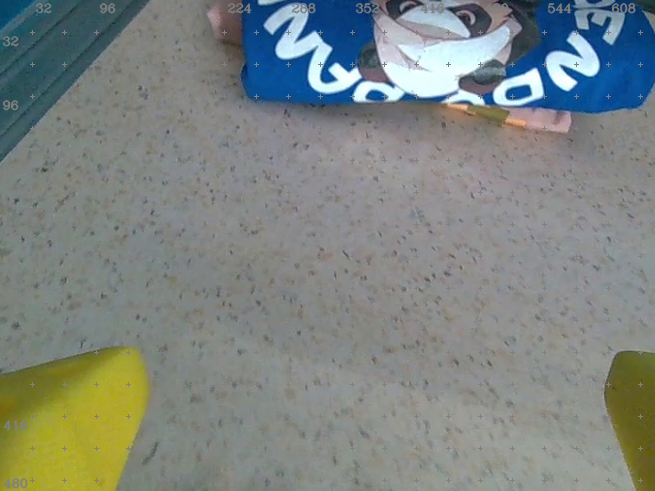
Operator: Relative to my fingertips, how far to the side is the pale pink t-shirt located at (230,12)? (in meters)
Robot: left 0.091m
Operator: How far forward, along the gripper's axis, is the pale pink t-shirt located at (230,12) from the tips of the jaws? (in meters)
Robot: 0.238m
